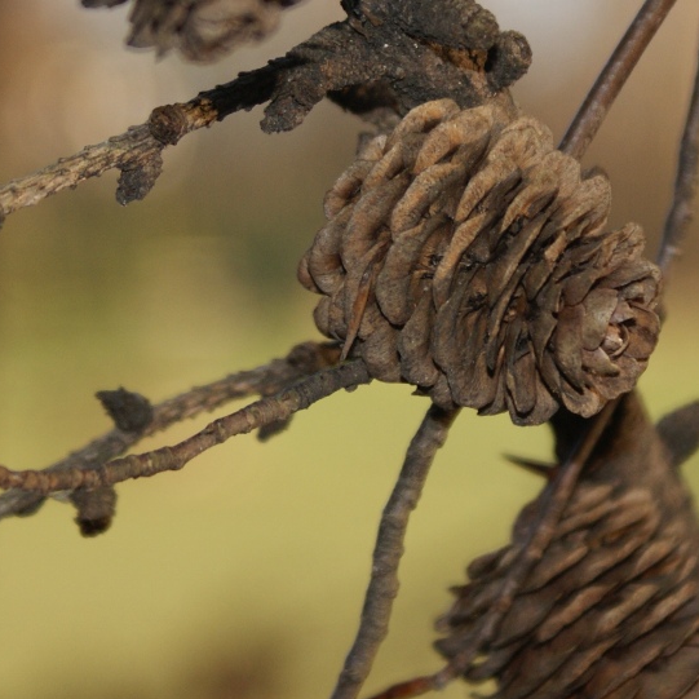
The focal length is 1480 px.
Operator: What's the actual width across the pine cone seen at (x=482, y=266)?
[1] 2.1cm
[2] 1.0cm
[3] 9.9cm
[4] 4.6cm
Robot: 1
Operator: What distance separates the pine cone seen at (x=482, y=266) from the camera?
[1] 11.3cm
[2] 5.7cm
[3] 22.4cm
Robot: 1
